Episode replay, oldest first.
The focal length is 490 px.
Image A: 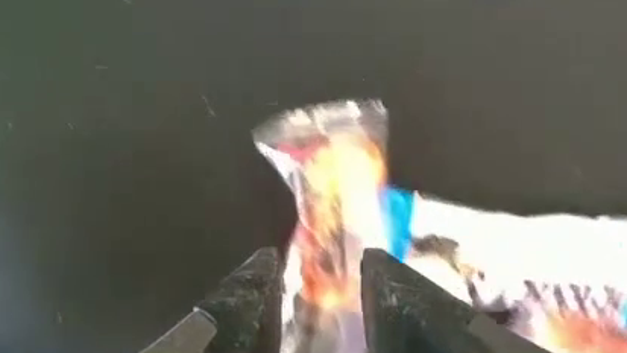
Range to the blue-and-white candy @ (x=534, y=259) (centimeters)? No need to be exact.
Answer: 15cm from the camera.
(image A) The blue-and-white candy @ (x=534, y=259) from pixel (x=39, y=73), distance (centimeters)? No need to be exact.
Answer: 15cm
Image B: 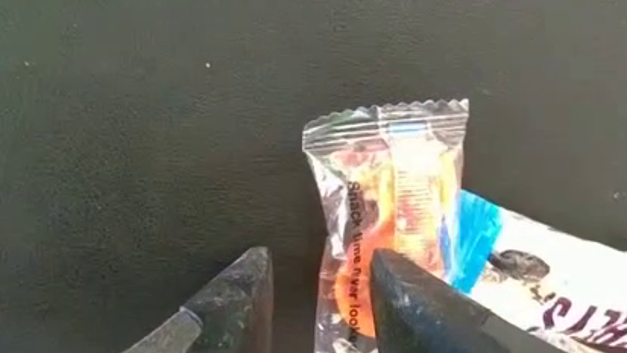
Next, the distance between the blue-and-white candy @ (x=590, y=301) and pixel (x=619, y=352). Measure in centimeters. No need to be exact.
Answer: Roughly 2cm in a straight line.
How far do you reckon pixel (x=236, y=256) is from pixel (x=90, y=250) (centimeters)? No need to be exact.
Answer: Approximately 3cm.
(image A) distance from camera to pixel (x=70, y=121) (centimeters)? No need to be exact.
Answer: 13cm.
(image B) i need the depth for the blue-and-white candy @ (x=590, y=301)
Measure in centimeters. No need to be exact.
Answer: 13cm from the camera.
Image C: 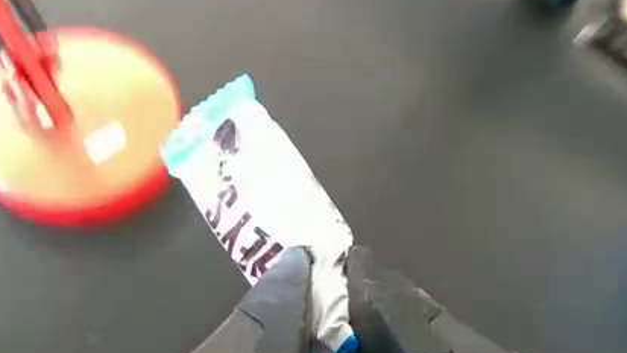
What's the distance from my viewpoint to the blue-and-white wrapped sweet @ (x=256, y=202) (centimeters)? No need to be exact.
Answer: 12cm, roughly.
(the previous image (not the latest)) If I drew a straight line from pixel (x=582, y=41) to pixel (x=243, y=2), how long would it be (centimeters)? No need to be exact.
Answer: My estimate is 8cm.
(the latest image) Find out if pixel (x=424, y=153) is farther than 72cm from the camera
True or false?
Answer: false
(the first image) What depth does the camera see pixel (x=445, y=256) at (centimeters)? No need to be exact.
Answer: Estimated at 14cm.
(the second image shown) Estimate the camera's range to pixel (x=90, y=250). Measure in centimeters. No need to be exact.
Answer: It's roughly 11cm from the lens.
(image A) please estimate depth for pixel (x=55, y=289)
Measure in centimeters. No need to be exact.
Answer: That's 14cm.
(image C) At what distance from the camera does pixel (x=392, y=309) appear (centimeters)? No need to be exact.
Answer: Pixel (x=392, y=309) sits about 7cm away.
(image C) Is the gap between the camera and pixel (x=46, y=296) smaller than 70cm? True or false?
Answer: true
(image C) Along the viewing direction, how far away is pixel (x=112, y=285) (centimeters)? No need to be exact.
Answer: Roughly 32cm from the viewpoint.
